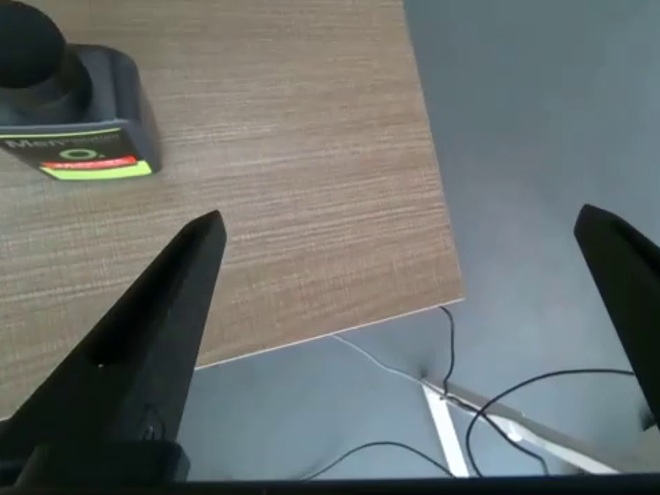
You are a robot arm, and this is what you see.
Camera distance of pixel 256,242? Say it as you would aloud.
Thirty centimetres.
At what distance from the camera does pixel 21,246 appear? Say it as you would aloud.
Twenty-seven centimetres.
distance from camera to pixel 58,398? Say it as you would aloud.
Seven centimetres.
